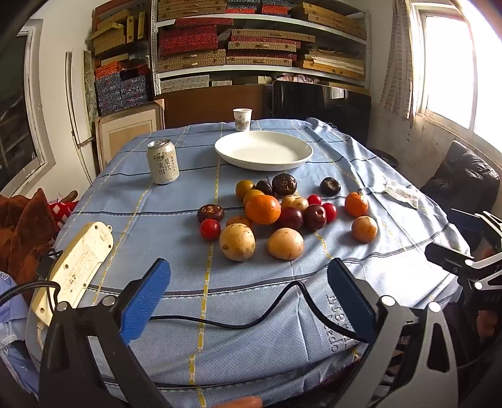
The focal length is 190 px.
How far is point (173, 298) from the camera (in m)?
0.185
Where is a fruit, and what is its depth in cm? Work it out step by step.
Location: (264, 209)
Opposite edges: (245, 209), (280, 209)
Size in the image = 280 - 245 = 35 px
Real size ≈ 4.8 cm
Distance = focal length · real size / size in the image = 190 · 4.8 / 35 = 26.1 cm
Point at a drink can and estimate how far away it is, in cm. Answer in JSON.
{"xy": [162, 162], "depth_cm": 36.3}
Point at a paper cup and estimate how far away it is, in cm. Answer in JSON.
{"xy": [242, 119], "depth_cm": 66.8}
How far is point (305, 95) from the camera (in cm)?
129.5
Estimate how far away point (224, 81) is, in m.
1.307
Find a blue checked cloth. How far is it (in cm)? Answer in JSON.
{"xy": [176, 201], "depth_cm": 35.0}
